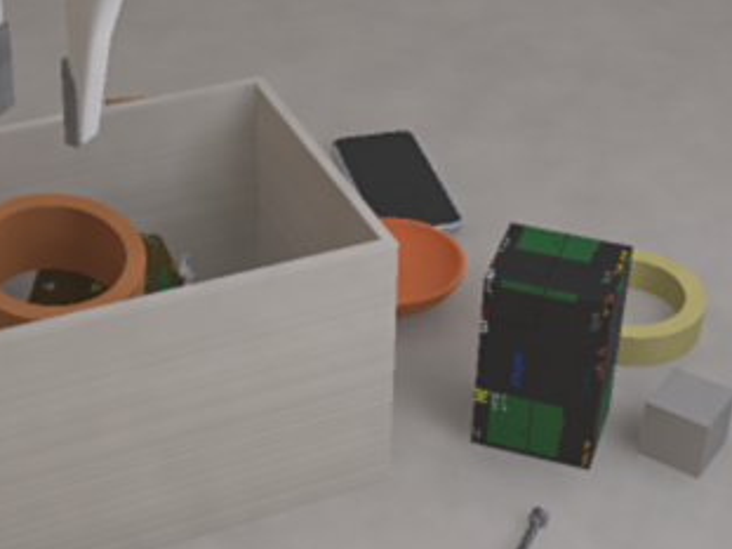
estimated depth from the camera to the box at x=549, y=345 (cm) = 87.9
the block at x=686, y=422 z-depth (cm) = 90.2
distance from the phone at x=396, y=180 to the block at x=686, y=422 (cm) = 35.3
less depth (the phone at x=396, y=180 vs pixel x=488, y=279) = pixel x=488, y=279
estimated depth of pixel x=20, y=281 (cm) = 96.1
